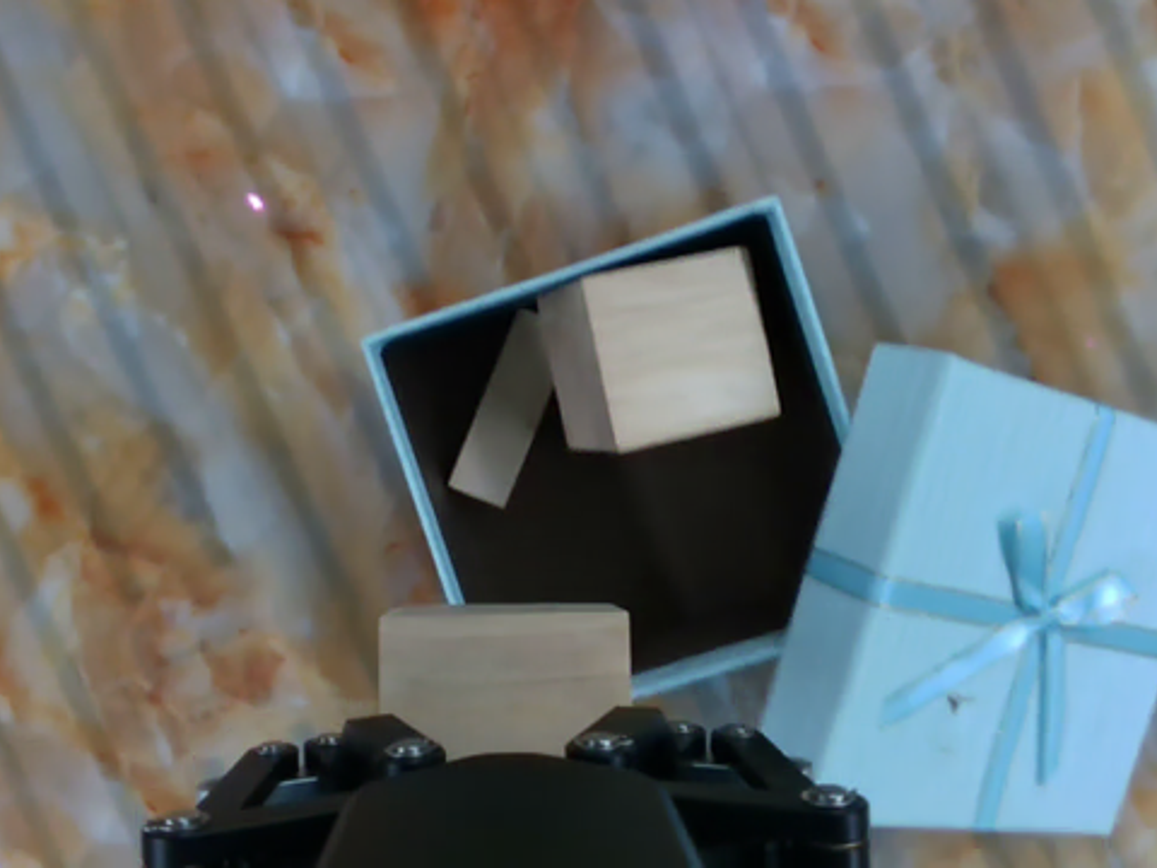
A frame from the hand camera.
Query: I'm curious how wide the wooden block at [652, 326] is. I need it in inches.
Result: It measures about 3.1 in.
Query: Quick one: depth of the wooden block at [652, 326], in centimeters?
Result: I'd say 36.0 cm.
